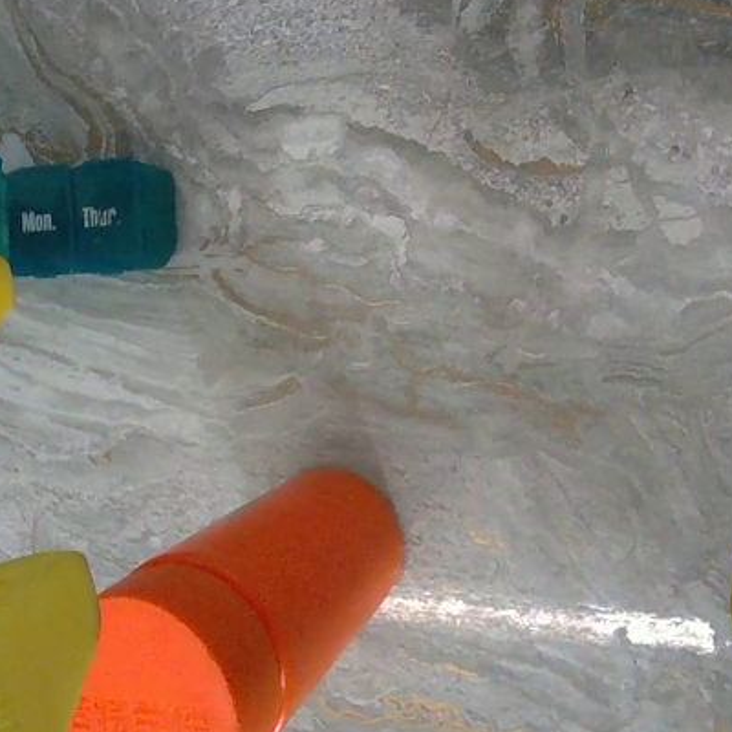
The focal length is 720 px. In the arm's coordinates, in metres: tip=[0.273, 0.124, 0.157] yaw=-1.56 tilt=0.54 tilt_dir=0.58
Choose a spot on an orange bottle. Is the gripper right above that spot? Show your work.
Orange bottle: pixel (224, 630)
Spot straight below the gripper: (551, 421)
Error right in the picture ≈ -0.056 m
Error up in the picture ≈ -0.031 m
Picture right, in the arm's axes = (cos(yaw), sin(yaw)) = (cos(-1.56), sin(-1.56)) = (0.011, -1.000)
Picture up, in the arm's axes = (-sin(yaw), cos(yaw)) = (1.000, 0.011)
Move = error right × picture right + error up × picture up = -0.056 × (0.011, -1.000) + (-0.031) × (1.000, 0.011) = (-0.032, 0.056) m
New position = tip + move = (0.273, 0.124) + (-0.032, 0.056) = (0.241, 0.180) m
Length of the move = √((-0.032)² + 0.056²) = 0.064 m
Lined up (within 0.02 m)? 0.064 ≥ 0.02, so no
